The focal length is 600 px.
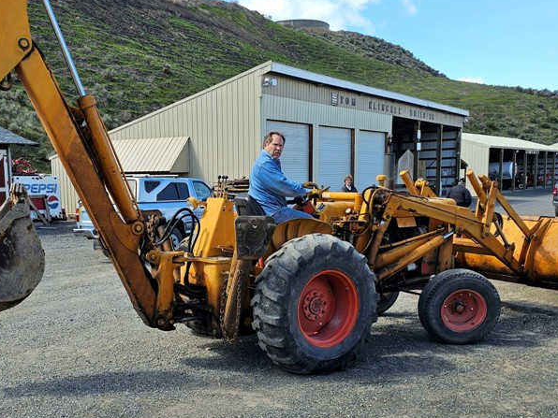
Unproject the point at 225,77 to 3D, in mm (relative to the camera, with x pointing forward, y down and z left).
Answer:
(49948, -11132, 4544)

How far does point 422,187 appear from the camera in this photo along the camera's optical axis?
7878 millimetres

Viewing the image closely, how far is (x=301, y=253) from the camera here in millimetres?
5100

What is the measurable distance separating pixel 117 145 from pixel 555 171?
40334mm

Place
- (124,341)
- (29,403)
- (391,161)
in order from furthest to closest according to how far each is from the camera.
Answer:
(391,161)
(124,341)
(29,403)

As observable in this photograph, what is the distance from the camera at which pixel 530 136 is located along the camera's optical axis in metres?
63.5

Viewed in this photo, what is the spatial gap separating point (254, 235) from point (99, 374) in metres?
1.82

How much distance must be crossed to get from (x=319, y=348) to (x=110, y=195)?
2.27 m

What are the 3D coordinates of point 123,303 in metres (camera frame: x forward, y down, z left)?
(8.20, 1.31, 2.16)

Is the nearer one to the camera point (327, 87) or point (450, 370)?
point (450, 370)

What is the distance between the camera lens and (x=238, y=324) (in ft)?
16.9

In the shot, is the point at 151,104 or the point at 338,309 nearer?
the point at 338,309

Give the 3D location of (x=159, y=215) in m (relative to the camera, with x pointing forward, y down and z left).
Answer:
(5.76, 0.06, 1.16)

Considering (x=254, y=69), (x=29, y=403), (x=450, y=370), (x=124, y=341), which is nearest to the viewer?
(x=29, y=403)

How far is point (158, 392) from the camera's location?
4.69 metres

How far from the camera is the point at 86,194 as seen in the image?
489 centimetres

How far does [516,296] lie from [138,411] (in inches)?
249

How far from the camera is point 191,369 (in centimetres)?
526

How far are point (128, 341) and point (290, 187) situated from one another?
2425 mm

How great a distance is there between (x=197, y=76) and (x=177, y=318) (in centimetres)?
4195

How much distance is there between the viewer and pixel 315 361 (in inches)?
201

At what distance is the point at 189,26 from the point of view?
61464 mm

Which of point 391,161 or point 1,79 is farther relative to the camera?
point 391,161
